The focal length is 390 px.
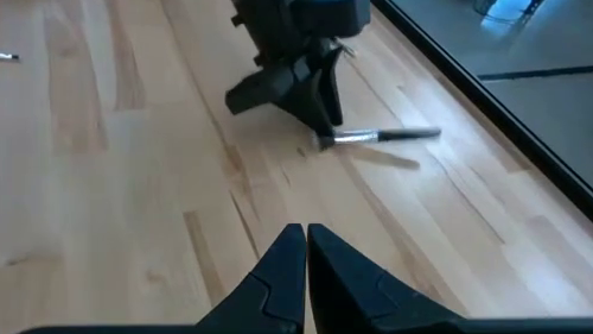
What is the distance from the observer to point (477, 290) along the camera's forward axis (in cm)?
32.7

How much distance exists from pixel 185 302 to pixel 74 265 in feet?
0.266

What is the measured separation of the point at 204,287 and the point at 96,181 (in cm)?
12.7

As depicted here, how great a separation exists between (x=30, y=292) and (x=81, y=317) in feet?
0.125

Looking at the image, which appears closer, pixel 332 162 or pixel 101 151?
pixel 101 151

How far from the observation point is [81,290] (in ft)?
0.808

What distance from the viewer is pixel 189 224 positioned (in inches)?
11.83

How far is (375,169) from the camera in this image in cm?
39.5

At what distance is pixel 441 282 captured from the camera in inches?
12.75

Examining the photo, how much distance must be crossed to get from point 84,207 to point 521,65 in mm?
2945

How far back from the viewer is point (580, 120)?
7.646 ft

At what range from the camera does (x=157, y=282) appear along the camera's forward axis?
0.263m

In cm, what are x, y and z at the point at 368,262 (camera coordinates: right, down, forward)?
(1.5, 2.0, 8.1)

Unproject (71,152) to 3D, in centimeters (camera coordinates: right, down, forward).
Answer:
(-19.0, -1.2, 31.6)

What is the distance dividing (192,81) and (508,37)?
3.093 metres

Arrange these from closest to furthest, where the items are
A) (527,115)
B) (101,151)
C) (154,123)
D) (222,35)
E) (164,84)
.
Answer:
1. (101,151)
2. (154,123)
3. (164,84)
4. (222,35)
5. (527,115)

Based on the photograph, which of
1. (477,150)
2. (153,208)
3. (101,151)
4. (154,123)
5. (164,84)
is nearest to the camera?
(153,208)

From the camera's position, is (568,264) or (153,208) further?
(568,264)

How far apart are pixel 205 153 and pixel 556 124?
95.88 inches

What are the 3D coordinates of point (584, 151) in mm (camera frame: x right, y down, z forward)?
(1509, -79, 2106)

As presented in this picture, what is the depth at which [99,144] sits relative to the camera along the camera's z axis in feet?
1.080

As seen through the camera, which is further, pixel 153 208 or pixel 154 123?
pixel 154 123

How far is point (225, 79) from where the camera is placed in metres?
0.435
